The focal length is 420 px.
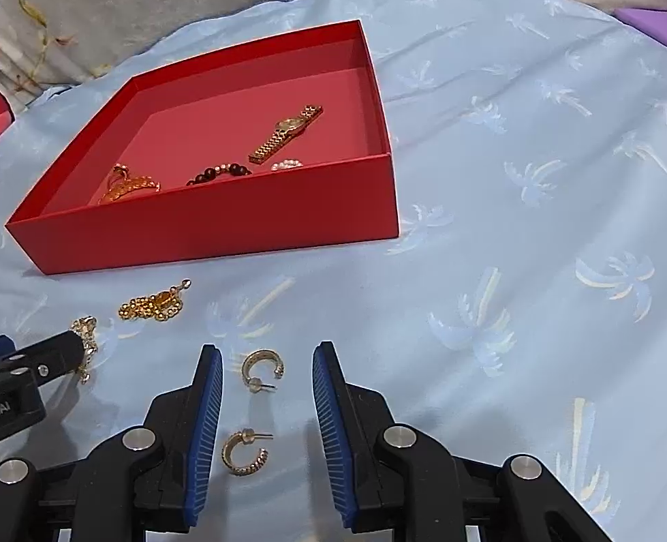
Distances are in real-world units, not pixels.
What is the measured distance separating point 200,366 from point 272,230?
0.371 ft

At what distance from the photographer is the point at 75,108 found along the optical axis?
1.516 feet

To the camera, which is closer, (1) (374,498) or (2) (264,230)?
(1) (374,498)

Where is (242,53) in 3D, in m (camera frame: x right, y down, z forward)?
(-0.081, -0.208, 0.358)

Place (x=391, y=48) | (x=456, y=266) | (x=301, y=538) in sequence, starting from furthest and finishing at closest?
(x=391, y=48), (x=456, y=266), (x=301, y=538)

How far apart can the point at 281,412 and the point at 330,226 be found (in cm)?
9.3

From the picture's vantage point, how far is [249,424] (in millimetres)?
156

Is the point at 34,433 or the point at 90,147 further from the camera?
the point at 90,147

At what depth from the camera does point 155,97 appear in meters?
0.386

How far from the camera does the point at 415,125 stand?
0.284 metres

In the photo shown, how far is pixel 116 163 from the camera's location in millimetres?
338

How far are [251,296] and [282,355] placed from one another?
39 millimetres

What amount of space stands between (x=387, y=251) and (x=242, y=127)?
19.2 centimetres

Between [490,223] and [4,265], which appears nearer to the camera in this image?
[490,223]

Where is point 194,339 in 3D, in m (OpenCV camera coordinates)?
(-0.065, 0.033, 0.190)

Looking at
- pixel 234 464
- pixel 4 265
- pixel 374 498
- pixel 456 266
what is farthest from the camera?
pixel 4 265

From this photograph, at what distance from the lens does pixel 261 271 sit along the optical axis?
0.698 ft

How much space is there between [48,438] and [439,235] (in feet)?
0.720

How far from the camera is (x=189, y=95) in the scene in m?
0.387

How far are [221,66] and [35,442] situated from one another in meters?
0.358

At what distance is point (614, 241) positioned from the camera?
18.2 cm

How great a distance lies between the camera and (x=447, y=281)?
0.189 m

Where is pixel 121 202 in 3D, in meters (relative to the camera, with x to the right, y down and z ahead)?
(-0.108, -0.035, 0.195)
